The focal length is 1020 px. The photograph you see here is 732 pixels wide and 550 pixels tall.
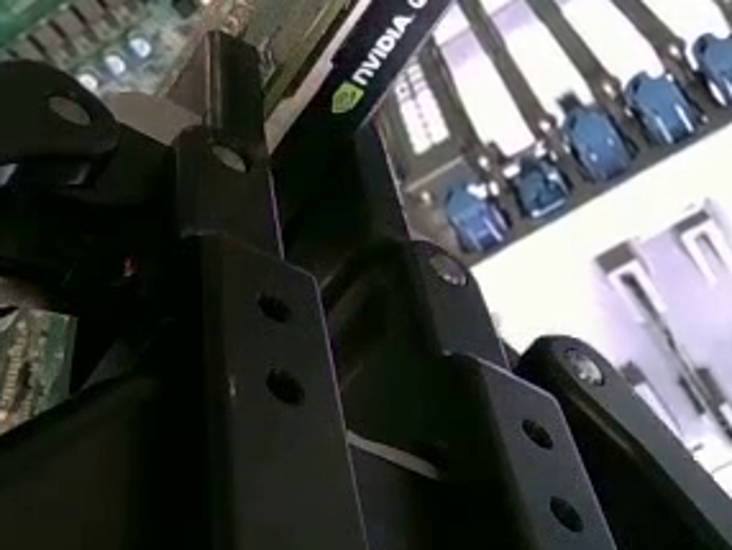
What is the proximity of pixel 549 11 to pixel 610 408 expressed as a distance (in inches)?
9.71

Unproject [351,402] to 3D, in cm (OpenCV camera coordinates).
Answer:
(-0.2, 1.4, 11.3)

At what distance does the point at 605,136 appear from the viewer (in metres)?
0.287

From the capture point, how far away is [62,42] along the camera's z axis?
1.221ft

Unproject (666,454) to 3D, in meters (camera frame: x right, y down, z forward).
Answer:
(0.029, 0.017, 0.107)

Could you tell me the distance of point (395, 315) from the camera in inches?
4.46

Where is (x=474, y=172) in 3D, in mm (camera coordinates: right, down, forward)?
(32, -31, 305)

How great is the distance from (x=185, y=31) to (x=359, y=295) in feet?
0.928

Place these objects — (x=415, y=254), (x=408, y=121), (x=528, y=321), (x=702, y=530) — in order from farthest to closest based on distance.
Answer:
(x=528, y=321)
(x=408, y=121)
(x=415, y=254)
(x=702, y=530)

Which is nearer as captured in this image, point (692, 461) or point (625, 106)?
point (692, 461)

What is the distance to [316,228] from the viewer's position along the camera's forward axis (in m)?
0.134

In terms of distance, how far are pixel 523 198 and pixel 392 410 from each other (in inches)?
7.70

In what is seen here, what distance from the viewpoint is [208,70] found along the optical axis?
0.433ft

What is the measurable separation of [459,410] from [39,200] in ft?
0.152

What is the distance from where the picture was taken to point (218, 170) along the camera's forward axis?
0.112 m

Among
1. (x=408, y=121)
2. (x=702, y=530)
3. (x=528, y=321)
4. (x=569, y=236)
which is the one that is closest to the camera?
(x=702, y=530)

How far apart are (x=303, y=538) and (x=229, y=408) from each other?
0.038 feet

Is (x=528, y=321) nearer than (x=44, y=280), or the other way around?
(x=44, y=280)

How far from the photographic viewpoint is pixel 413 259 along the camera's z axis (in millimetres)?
118

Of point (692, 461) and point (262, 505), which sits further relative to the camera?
point (692, 461)

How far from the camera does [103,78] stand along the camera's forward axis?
382 mm

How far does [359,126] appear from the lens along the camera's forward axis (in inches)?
5.26
